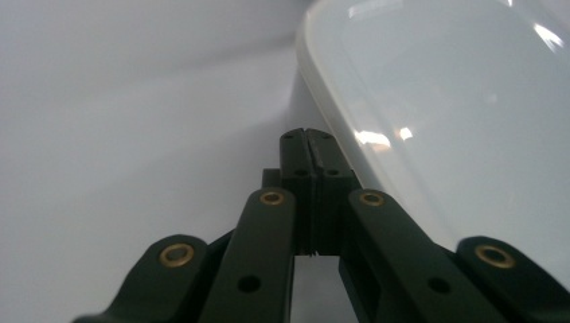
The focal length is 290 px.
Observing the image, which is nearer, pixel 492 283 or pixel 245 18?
pixel 492 283

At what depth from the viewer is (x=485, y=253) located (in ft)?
0.203

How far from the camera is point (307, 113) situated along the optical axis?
16.2 cm

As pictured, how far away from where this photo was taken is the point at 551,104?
196mm

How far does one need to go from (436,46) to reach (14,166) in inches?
9.44

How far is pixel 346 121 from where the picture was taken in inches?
5.60

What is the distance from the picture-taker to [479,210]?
0.155 metres

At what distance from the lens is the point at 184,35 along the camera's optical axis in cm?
17.0

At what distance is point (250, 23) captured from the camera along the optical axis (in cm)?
18.1

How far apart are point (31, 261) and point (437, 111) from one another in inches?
8.49

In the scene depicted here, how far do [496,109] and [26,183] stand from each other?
259 millimetres

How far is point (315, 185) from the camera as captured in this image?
8.5 cm

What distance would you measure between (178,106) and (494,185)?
178 millimetres

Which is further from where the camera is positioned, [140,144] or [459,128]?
[459,128]

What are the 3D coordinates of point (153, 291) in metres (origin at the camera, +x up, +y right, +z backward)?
(-0.023, -0.023, -0.050)

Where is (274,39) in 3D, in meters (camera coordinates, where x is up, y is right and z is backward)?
(0.075, -0.006, -0.179)
